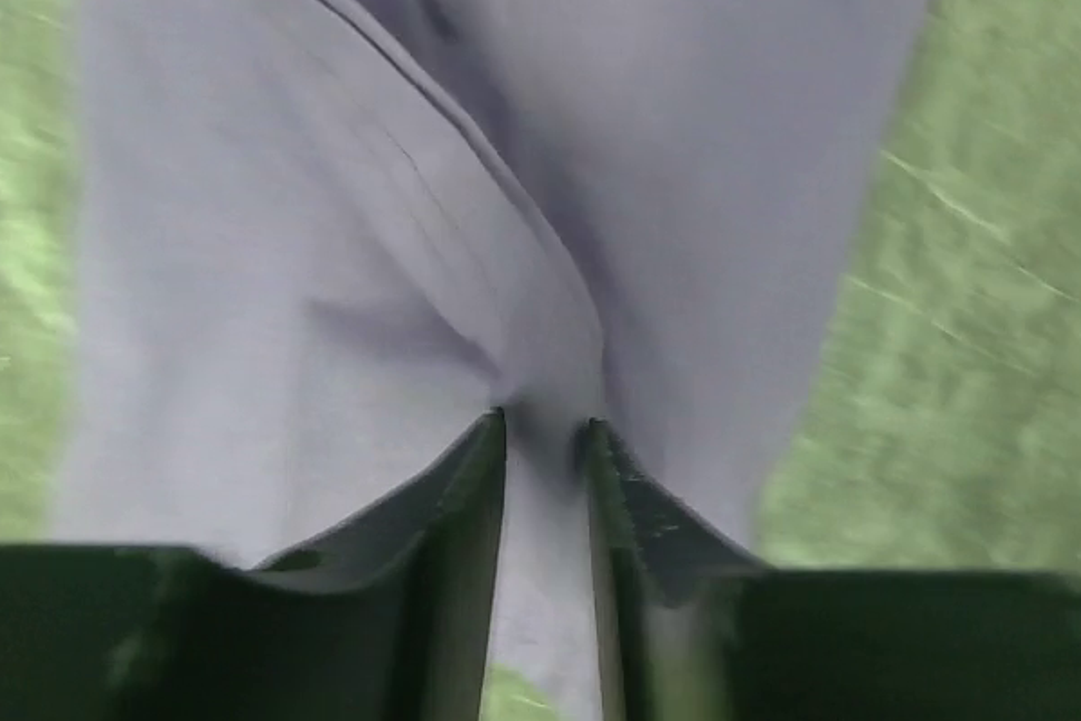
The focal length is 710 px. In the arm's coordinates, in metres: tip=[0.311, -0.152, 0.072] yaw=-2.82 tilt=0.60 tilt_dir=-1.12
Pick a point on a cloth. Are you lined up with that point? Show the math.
Cloth: pixel (429, 168)
Spot straight below the gripper: (572, 359)
Offset right in the picture ≈ -0.039 m
Offset up in the picture ≈ 0.052 m
Picture right, in the arm's axes = (cos(yaw), sin(yaw)) = (cos(-2.82), sin(-2.82)) = (-0.949, -0.316)
Picture up, in the arm's axes = (-sin(yaw), cos(yaw)) = (0.316, -0.949)
Move = offset right × picture right + offset up × picture up = -0.039 × (-0.949, -0.316) + 0.052 × (0.316, -0.949) = (0.053, -0.037) m
Target = tip + move = (0.311, -0.152) + (0.053, -0.037) = (0.364, -0.189) m
Length of the move = √(0.053² + (-0.037)²) = 0.065 m
Lined up (within 0.02 m)? 0.065 ≥ 0.02, so no
